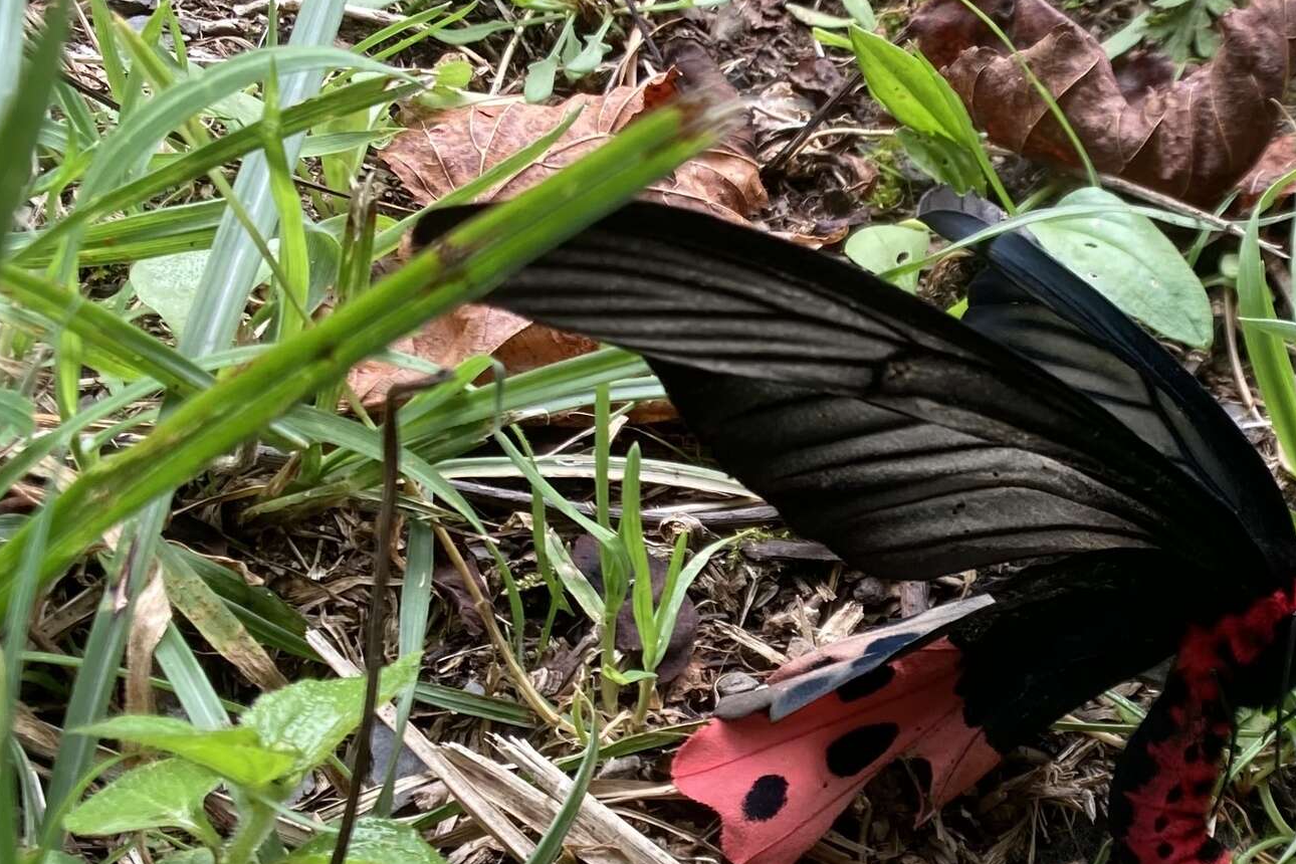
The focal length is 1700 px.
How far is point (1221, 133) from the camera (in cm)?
16.6
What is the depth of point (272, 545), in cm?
13.7
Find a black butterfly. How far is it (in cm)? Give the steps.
Position in the image: (958, 498)
Opposite edges: (448, 211), (1230, 712)
Size in pixels = sqrt((1230 - 448)**2 + (712 - 211)**2) = 929 px
Real size ~ 6.6 cm
Depth = focal length * real size / size in pixels = 1700 * 6.6 / 929 = 12.1 cm
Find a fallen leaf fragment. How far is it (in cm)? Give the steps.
Position in the image: (1090, 91)
Opposite edges: (921, 50), (1280, 87)
Size in pixels = sqrt((1280 - 921)**2 + (87 - 50)**2) = 361 px
Real size ~ 3.6 cm
Depth = focal length * real size / size in pixels = 1700 * 3.6 / 361 = 17.0 cm
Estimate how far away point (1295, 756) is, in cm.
13.4
